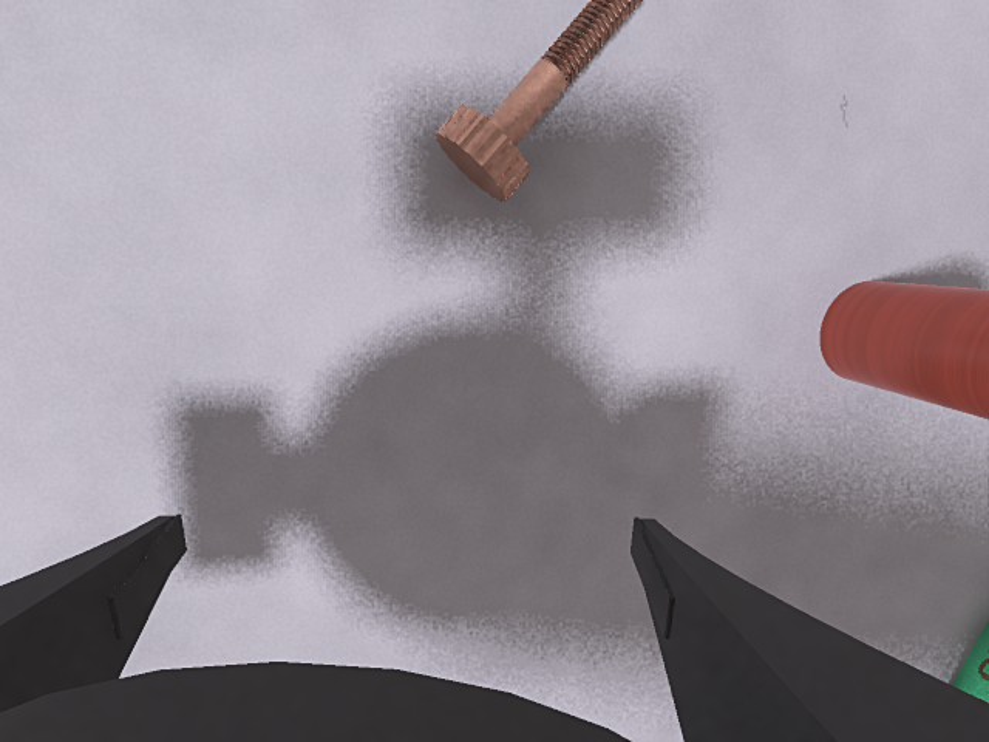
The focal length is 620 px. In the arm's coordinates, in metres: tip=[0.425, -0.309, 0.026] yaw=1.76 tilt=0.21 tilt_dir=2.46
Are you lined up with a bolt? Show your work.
Bolt: pixel (527, 102)
Going straight down, the gripper lands at: (399, 457)
Error right in the picture: about 0.025 m
Error up in the picture: about 0.077 m
Picture right, in the arm's axes = (cos(yaw), sin(yaw)) = (cos(1.76), sin(1.76)) = (-0.188, 0.982)
Picture up, in the arm's axes = (-sin(yaw), cos(yaw)) = (-0.982, -0.188)
Move = error right * picture right + error up * picture up = 0.025 * (-0.188, 0.982) + 0.077 * (-0.982, -0.188) = (-0.080, 0.010) m
Goal = tip + move = (0.425, -0.309) + (-0.080, 0.010) = (0.345, -0.299) m
Length of the move = sqrt((-0.080)^2 + 0.010^2) = 0.081 m
Lined up (within 0.02 m)? 0.081 >= 0.02, so no
